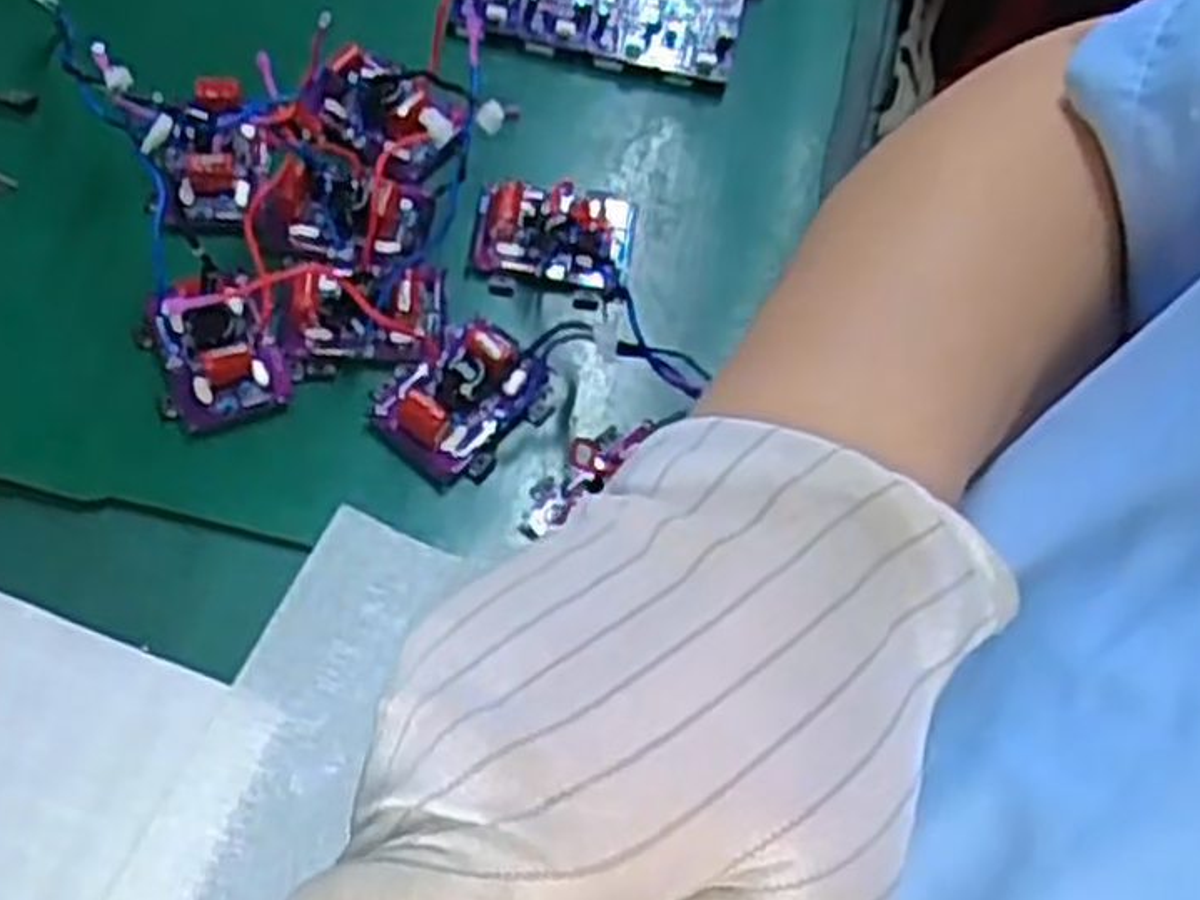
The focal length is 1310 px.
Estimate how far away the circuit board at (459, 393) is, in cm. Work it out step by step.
Edges: (536, 348), (416, 472)
True size ~ 9.7 cm
Size in pixels = sqrt((536 - 416)**2 + (472 - 348)**2) = 173 px
Distance = focal length * true size / size in pixels = 1310 * 9.7 / 173 = 73.5 cm
